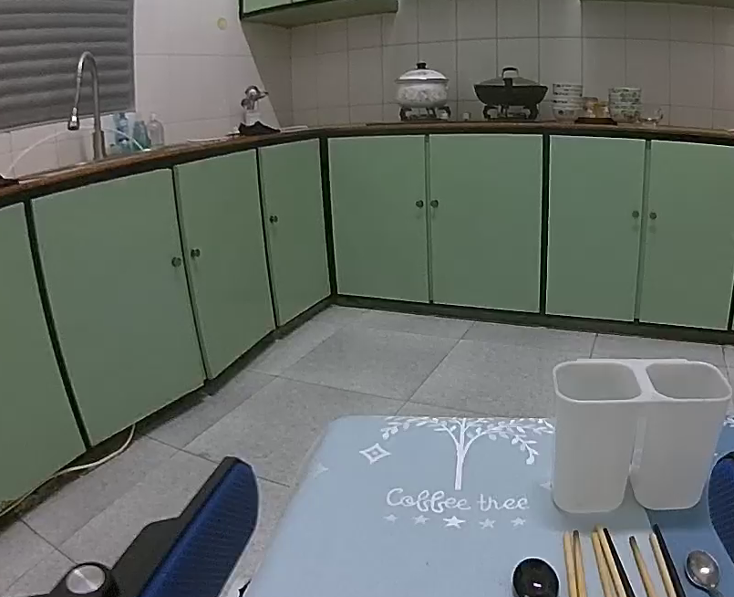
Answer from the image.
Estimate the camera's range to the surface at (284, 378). ~74 in
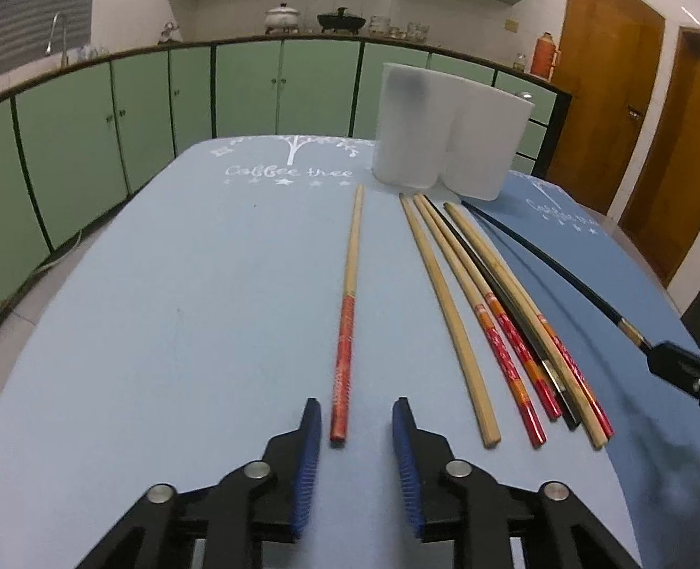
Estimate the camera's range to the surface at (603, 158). ~74 in
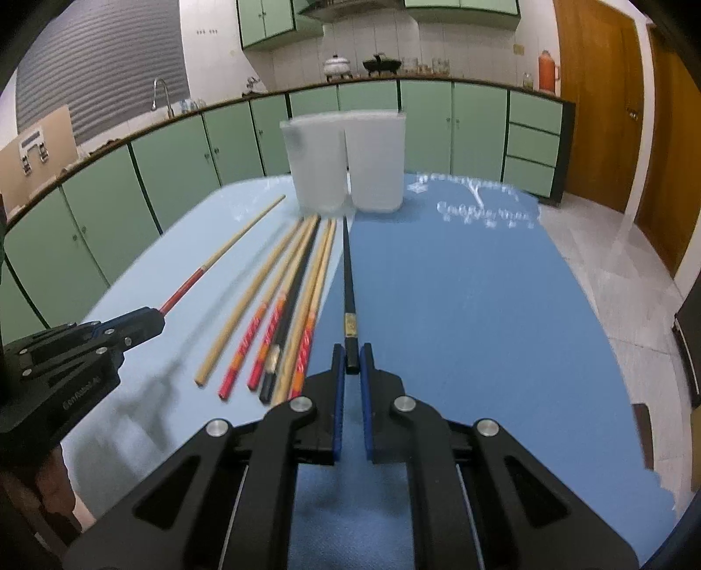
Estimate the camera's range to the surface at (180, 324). ~8 in
